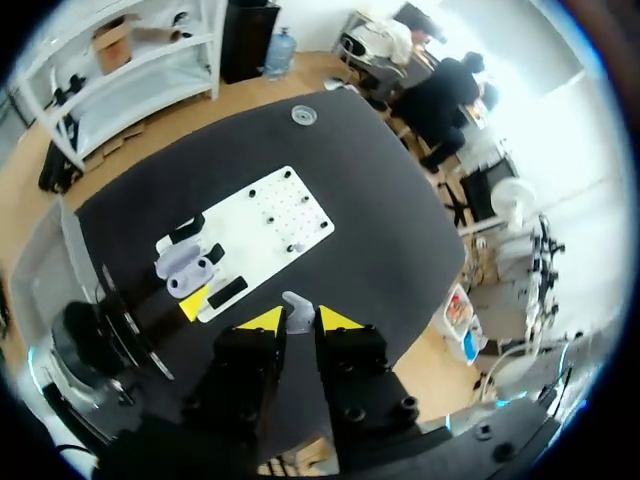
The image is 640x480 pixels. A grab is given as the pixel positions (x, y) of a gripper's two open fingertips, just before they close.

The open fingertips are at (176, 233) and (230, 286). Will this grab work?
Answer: Yes

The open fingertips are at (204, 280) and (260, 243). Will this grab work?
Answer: No

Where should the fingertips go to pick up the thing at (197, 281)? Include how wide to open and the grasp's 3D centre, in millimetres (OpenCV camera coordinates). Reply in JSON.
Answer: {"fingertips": [[169, 298], [222, 258]], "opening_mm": 71, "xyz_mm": [-111, 45, 185]}

